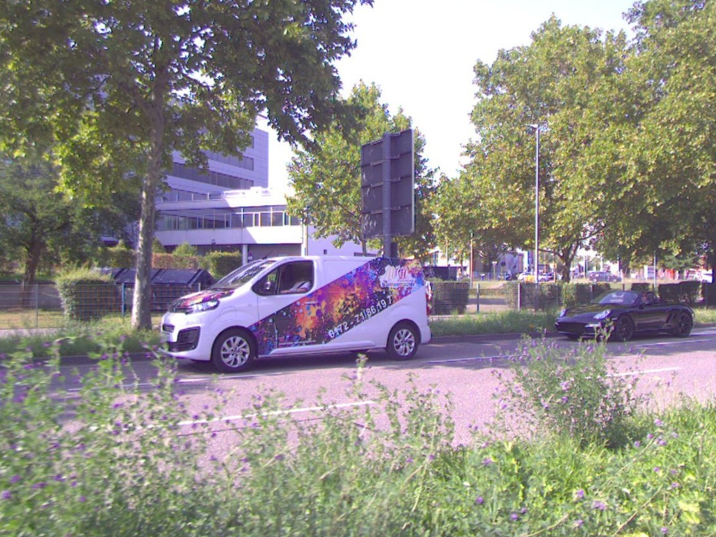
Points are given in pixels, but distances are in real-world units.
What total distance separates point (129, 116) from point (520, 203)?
2224cm

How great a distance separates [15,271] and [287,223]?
42868 millimetres

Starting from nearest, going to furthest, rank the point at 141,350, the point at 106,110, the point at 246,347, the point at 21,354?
the point at 246,347 → the point at 21,354 → the point at 141,350 → the point at 106,110

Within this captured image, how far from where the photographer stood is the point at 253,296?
1029 cm

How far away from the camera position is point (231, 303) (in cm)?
1010

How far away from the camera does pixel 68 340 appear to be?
37.9 feet

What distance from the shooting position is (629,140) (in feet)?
79.7

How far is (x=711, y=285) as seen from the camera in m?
38.0

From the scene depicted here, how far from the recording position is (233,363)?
33.1 feet

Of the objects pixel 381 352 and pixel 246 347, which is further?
pixel 381 352

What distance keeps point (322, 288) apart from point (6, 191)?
1910cm

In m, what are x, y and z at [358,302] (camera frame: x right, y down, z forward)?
(0.00, 0.58, 11.34)

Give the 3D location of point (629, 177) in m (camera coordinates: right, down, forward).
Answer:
(10.96, -3.53, 25.21)

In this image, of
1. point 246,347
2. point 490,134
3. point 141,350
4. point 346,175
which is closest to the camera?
point 246,347

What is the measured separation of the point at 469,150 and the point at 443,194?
2.69 meters

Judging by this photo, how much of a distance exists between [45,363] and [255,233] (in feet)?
217

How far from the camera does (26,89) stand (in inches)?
500

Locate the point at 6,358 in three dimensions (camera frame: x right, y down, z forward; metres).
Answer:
(-6.00, 1.46, 10.87)

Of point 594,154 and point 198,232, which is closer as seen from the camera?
point 594,154

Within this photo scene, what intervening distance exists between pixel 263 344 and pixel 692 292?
112 feet

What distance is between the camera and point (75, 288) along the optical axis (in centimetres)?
2049

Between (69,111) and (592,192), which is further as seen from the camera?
(592,192)

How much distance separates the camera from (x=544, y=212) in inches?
1298
